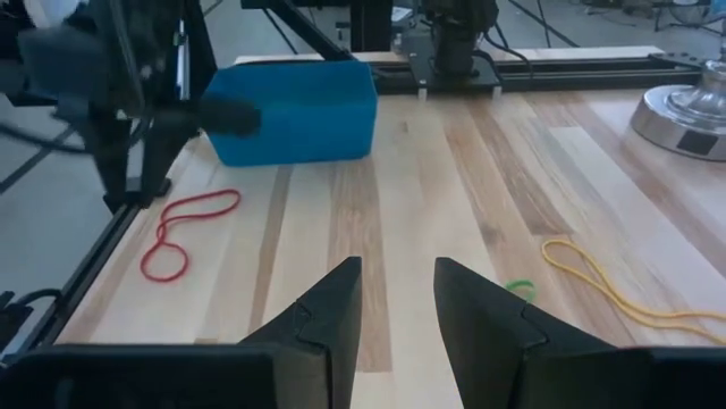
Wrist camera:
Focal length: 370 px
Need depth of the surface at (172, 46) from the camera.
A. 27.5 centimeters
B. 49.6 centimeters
A
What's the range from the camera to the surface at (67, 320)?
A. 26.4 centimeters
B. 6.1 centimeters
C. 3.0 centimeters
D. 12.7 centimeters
A
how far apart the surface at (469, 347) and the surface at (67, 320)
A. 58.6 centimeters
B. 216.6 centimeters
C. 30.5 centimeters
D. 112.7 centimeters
C
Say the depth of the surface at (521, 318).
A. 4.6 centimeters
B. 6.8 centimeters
B
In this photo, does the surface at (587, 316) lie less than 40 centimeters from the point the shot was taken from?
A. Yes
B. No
A
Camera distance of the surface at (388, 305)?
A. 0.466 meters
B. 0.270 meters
B
